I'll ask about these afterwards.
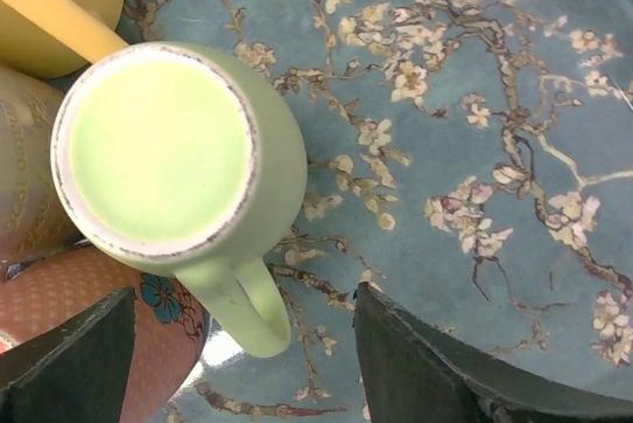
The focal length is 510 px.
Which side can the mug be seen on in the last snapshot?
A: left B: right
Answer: A
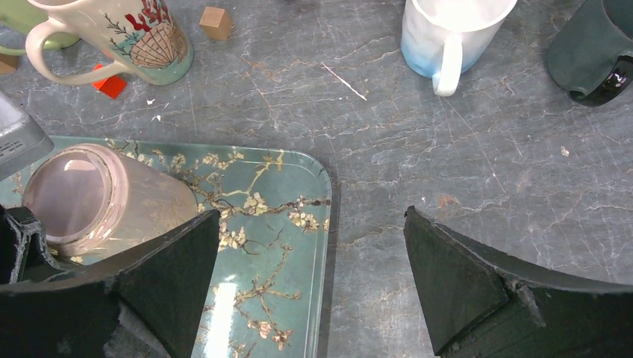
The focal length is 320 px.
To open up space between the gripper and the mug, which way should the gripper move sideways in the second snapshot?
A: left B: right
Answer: B
